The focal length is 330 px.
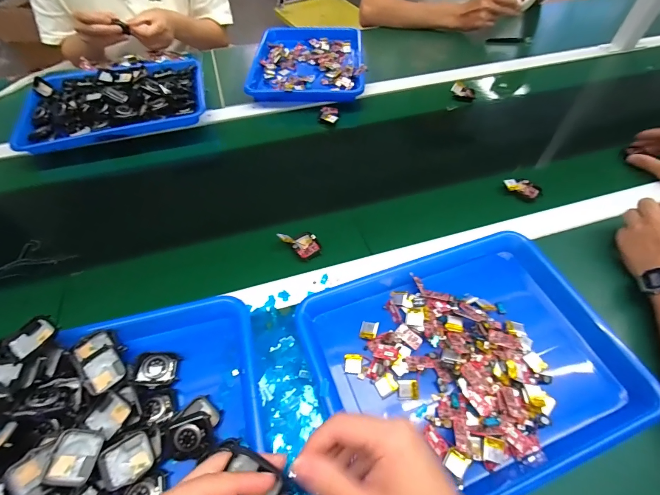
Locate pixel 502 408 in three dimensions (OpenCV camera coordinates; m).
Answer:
(0.174, 0.162, 0.333)

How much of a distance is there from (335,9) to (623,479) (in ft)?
8.586

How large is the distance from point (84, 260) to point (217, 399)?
0.313 meters

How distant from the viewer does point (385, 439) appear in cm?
21.9

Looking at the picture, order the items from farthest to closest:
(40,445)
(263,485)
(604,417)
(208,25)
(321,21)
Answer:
(321,21), (208,25), (604,417), (40,445), (263,485)

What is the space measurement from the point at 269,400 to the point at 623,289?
0.475 meters

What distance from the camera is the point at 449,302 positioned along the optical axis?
0.398 meters

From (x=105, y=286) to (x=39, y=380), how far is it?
0.492 ft

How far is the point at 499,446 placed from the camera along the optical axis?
0.319 m

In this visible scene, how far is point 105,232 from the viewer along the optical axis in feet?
2.113

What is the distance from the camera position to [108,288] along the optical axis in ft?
1.524

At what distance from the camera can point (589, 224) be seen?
48.2 centimetres

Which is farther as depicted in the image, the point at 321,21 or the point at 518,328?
the point at 321,21

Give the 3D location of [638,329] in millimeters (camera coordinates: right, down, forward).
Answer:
(381, 101, 407)

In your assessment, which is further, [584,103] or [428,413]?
[584,103]

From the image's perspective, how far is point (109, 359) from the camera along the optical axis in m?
0.350

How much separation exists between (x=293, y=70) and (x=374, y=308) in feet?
1.980

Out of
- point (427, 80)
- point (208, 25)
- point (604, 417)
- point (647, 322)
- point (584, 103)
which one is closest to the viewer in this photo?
point (604, 417)

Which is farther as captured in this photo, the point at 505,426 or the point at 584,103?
the point at 584,103

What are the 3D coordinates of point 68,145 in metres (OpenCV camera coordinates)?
(-0.463, -0.180, 0.585)

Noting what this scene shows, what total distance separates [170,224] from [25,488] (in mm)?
486

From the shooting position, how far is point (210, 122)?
0.655 meters

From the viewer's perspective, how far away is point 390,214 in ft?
1.831
